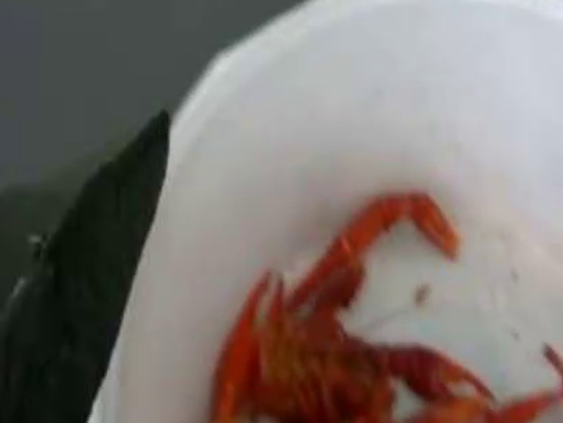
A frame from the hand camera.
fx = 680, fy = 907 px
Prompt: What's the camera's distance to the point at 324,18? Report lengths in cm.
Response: 24.6 cm.

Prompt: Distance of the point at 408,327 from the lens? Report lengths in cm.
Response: 28.2 cm.

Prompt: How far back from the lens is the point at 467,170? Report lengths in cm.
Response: 28.0 cm.

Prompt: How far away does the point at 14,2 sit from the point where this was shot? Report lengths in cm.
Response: 36.8 cm.

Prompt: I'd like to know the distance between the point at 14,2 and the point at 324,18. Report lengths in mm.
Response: 198 mm.

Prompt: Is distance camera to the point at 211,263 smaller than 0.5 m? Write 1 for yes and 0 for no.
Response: 1

